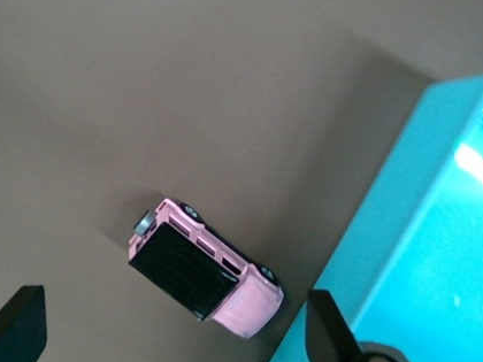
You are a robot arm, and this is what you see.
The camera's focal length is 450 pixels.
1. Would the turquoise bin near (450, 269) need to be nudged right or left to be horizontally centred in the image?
Left
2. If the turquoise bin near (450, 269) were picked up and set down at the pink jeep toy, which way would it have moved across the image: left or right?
Left
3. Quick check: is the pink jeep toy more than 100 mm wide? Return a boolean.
False
